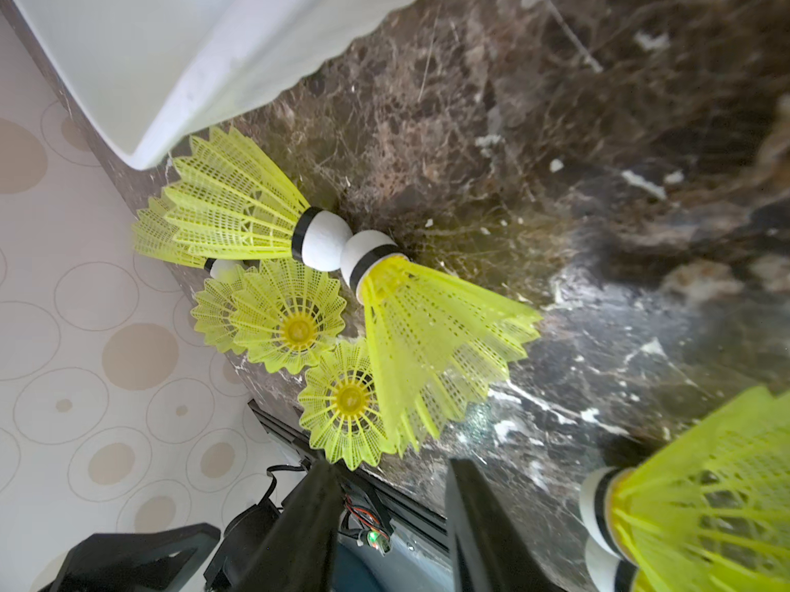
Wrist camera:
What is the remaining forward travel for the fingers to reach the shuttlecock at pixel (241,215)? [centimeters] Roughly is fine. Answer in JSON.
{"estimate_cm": 9}
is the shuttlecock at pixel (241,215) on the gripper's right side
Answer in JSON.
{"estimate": false}
